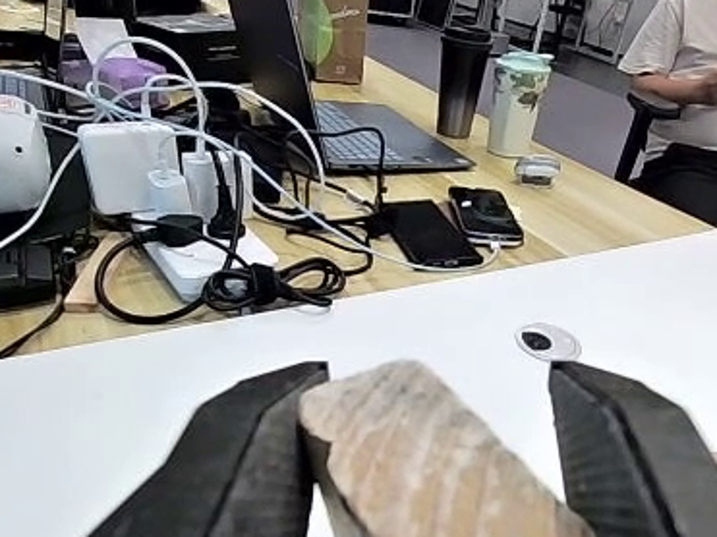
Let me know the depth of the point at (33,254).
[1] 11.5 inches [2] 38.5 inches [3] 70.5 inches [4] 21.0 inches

4

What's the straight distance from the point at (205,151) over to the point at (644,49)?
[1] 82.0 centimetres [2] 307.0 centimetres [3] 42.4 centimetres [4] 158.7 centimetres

4

